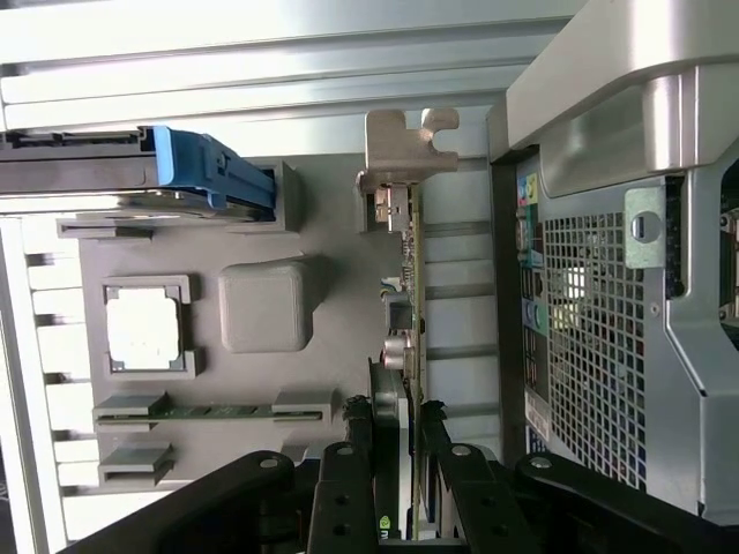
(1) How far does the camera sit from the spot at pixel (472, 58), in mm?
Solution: 277 millimetres
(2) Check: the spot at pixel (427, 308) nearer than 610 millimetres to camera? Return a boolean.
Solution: True
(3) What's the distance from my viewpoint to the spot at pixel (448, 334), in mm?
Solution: 295 millimetres
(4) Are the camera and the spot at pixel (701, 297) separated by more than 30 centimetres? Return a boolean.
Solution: False
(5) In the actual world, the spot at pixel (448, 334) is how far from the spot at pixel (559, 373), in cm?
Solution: 8.3 centimetres
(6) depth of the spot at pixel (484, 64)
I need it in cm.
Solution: 27.7 centimetres
